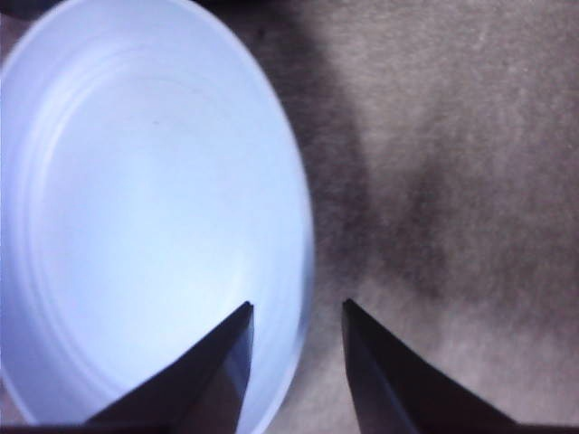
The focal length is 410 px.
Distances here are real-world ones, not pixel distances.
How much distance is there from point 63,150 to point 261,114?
0.116 meters

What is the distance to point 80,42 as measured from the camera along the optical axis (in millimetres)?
178

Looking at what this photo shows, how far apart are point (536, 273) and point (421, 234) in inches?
1.33

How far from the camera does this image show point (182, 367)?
0.083 m

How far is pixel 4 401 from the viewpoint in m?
0.244

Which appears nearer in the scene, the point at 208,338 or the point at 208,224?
the point at 208,338

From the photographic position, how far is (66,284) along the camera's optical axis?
0.679 feet

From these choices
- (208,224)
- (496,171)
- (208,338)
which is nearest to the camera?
(208,338)

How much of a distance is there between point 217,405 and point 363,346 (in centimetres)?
3.5

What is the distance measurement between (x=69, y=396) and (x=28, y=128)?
5.16 inches

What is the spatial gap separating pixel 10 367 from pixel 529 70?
0.247 m

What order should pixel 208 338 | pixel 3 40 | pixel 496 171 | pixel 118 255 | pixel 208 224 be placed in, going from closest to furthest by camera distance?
pixel 208 338
pixel 496 171
pixel 208 224
pixel 118 255
pixel 3 40

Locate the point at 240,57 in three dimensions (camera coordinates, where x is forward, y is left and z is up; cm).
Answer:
(14.8, 2.1, 5.7)

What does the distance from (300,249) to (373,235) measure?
0.085 ft

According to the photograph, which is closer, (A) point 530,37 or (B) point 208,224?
(A) point 530,37

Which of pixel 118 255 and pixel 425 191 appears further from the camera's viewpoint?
pixel 118 255

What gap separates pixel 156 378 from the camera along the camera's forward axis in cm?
7.9

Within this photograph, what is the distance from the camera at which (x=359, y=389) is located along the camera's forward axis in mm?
102

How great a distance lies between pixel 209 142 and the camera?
0.551 ft

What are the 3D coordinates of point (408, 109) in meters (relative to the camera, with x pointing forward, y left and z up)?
(0.133, -0.036, 0.035)

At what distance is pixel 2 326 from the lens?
0.664ft

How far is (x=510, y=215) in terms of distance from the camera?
121mm

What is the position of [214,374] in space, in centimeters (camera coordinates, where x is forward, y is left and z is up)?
(8.0, 1.6, -3.1)
